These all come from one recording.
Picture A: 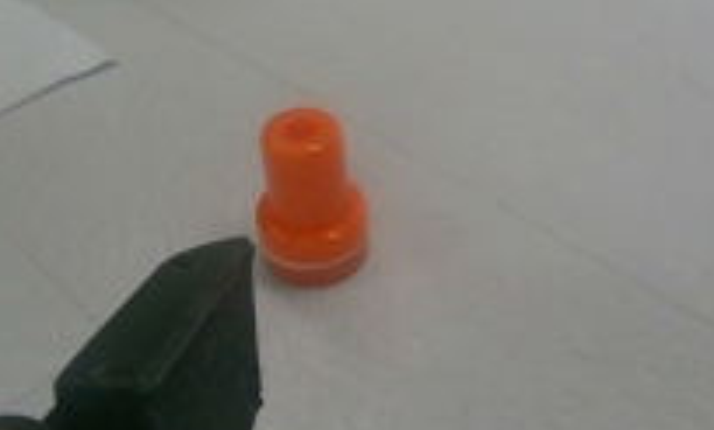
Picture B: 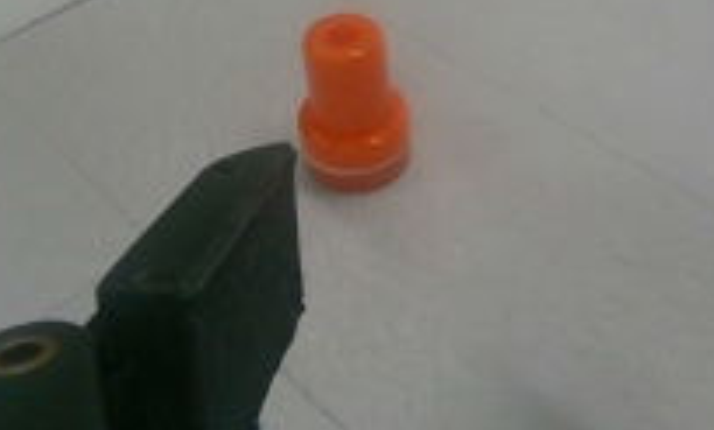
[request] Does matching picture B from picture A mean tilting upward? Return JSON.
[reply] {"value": "no"}
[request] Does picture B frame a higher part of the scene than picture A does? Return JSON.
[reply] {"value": "no"}
